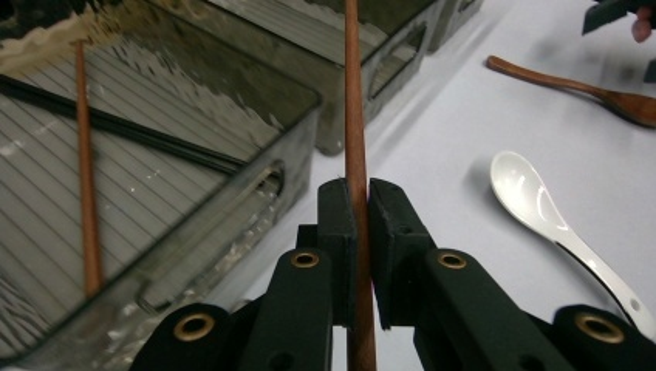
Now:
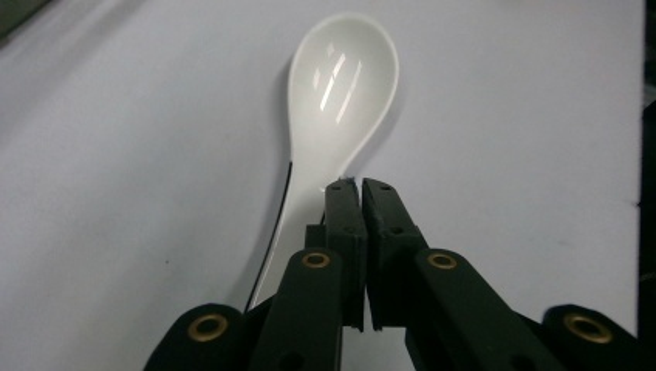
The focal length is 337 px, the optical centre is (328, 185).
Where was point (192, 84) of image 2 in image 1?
[440, 183]
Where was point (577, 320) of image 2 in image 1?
on the gripper
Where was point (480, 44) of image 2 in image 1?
[606, 178]
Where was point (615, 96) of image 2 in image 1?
out of view
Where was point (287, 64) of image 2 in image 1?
[489, 178]
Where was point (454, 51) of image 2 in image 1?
[589, 181]
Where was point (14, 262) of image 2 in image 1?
hidden
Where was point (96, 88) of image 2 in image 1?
[390, 180]
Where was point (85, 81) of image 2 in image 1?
[384, 175]
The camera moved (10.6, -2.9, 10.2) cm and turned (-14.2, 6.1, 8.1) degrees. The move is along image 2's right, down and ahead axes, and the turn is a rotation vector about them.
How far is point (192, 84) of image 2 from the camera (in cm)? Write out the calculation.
Same point in image 1: (440, 183)
Lens distortion: small
With the camera's turn undone = (440, 183) rotated by (14.2, -6.1, -8.1) degrees = (397, 85)
Shift in x = 397 - 192 = 205 px
Pixels from centre = 397 - 328 = 69 px
Depth = (focal length * move right - pixels from centre * move ahead) / shift = (337 * 10.6 - 69 * 10.2) / 205 = (3572.2 - 703.8) / 205 = 2868.4 / 205 = 14.0 cm
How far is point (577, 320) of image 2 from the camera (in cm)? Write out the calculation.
Same point in image 1: it moves with the camera, so can't triangulate
Estimated depth: about 5.3 cm
